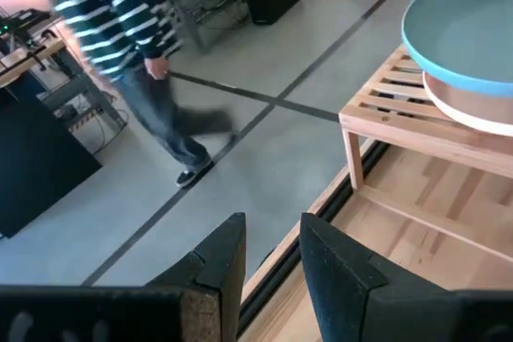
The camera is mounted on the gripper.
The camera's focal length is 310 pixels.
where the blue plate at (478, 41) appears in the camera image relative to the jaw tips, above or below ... Above.
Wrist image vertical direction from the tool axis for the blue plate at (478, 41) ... Up.
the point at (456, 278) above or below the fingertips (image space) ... Below.
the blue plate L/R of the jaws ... Right.
